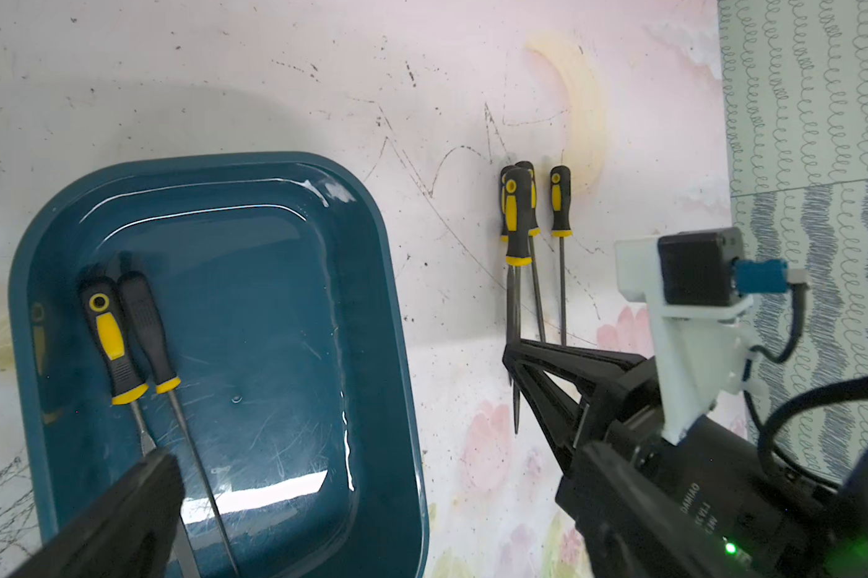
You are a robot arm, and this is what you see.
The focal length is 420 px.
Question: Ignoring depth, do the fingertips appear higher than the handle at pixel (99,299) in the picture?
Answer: No.

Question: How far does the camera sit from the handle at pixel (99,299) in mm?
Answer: 210 millimeters.

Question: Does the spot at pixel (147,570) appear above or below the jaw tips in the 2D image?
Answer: Below.

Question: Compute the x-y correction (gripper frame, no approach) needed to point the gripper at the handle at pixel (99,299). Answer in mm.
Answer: Left by 140 millimeters, down by 34 millimeters.

